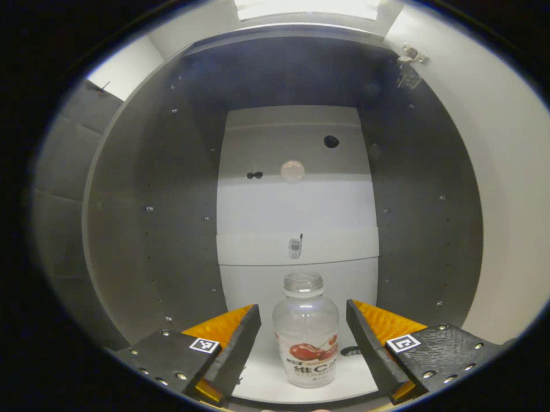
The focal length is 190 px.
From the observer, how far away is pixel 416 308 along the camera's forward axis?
7.87 inches

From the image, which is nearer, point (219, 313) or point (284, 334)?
point (284, 334)

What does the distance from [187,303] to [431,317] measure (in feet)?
1.333

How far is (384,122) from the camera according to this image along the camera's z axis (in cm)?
30.8

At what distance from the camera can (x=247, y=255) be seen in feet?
1.387

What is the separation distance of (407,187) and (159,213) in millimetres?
410

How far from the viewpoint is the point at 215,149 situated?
0.439 m

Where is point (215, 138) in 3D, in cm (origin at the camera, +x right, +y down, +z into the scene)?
(-16.0, -19.7, 43.3)

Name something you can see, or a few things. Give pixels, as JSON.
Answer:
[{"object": "bottle", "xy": [305, 335]}, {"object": "pale cabinet shelf", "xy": [275, 389]}]

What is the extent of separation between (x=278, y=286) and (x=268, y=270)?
0.052 meters

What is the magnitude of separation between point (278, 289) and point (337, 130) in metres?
0.510

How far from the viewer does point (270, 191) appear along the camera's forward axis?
44.6 cm

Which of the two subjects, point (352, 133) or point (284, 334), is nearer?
point (284, 334)

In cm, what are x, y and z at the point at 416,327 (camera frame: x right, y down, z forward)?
(8.4, 8.8, 6.4)

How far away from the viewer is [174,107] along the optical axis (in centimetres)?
23.8

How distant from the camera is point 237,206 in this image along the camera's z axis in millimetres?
445

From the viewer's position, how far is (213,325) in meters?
0.100

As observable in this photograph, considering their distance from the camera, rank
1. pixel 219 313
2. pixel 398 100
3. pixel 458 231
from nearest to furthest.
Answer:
pixel 458 231, pixel 398 100, pixel 219 313
